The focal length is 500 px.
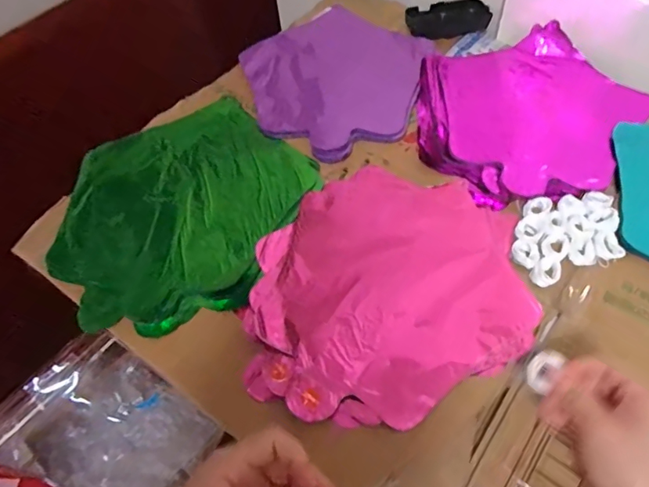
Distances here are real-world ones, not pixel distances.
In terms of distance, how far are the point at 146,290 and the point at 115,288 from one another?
0.108ft

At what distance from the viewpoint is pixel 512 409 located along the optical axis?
0.401m

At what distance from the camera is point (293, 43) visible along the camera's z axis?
658 millimetres

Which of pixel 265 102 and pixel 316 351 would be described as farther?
pixel 265 102

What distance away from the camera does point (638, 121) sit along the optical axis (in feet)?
1.807

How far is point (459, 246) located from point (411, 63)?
28.0cm

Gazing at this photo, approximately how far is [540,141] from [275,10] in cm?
67.1

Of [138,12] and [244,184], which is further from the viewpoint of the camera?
[138,12]

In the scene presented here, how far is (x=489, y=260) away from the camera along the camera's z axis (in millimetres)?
460

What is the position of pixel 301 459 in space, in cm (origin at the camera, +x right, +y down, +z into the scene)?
(-1.3, 12.8, 29.7)

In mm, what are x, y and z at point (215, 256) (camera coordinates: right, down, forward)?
(-104, 12, 487)

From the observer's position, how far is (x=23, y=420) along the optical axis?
124.1cm

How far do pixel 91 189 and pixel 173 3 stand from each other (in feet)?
1.659

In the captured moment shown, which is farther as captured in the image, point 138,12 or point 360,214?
point 138,12

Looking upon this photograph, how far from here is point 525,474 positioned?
0.376 m

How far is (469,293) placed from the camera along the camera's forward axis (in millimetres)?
442

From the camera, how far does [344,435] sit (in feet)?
1.345

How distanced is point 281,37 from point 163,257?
0.350 m

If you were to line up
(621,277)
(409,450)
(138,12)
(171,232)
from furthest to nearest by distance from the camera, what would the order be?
(138,12) > (171,232) > (621,277) > (409,450)

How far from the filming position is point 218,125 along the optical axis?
1.962ft

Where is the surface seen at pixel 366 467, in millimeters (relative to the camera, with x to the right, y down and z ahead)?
(33, 176, 394)

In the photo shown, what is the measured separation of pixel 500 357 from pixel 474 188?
0.593 ft

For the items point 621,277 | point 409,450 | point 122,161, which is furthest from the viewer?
point 122,161
